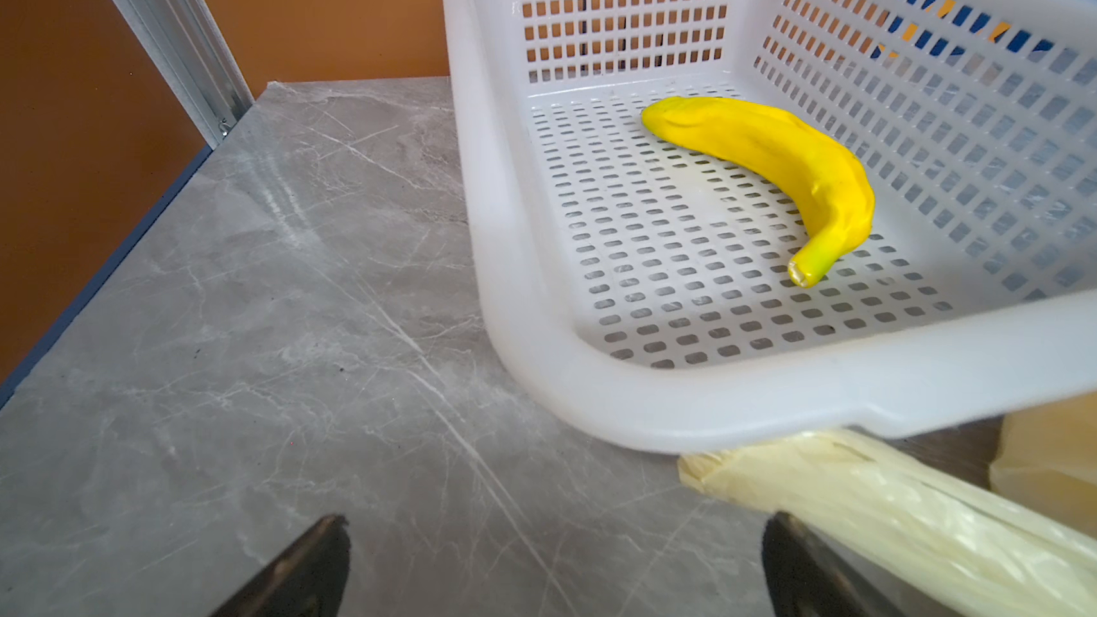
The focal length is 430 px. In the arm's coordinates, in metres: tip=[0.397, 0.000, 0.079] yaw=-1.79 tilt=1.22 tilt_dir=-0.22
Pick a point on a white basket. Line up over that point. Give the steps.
White basket: pixel (1002, 92)
Going straight down, the gripper lands at: (561, 601)
Offset right in the image ≈ 0.205 m
Offset up in the image ≈ 0.169 m
Image right, in the arm's axes = (cos(yaw), sin(yaw)) = (cos(-1.79), sin(-1.79)) = (-0.217, -0.976)
Image up, in the arm's axes = (-sin(yaw), cos(yaw)) = (0.976, -0.217)
Move = offset right * image right + offset up * image up = 0.205 * (-0.217, -0.976) + 0.169 * (0.976, -0.217) = (0.120, -0.237) m
New position = tip + move = (0.397, 0.000) + (0.120, -0.237) = (0.517, -0.237) m
Length of the move = sqrt(0.120^2 + (-0.237)^2) = 0.266 m
Lined up before the move (within 0.02 m)? 0.266 >= 0.02, so no
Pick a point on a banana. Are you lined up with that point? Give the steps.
Banana: pixel (758, 137)
Going straight down, the gripper lands at: (561, 601)
Offset right in the image ≈ 0.120 m
Offset up in the image ≈ 0.211 m
Image right, in the arm's axes = (cos(yaw), sin(yaw)) = (cos(-1.79), sin(-1.79)) = (-0.217, -0.976)
Image up, in the arm's axes = (-sin(yaw), cos(yaw)) = (0.976, -0.217)
Move = offset right * image right + offset up * image up = 0.120 * (-0.217, -0.976) + 0.211 * (0.976, -0.217) = (0.180, -0.163) m
New position = tip + move = (0.397, 0.000) + (0.180, -0.163) = (0.577, -0.163) m
Length of the move = sqrt(0.180^2 + (-0.163)^2) = 0.243 m
Lined up (within 0.02 m)? 0.243 >= 0.02, so no
